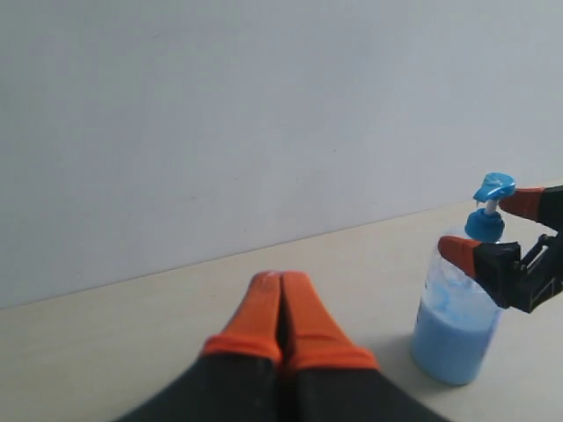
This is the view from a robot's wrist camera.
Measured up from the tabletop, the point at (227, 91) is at 10.8 inches.
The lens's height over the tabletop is 18.0 inches.
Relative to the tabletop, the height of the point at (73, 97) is 11.3 inches.
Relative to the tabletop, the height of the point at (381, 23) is 13.6 inches.
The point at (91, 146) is 8.8 inches above the tabletop.
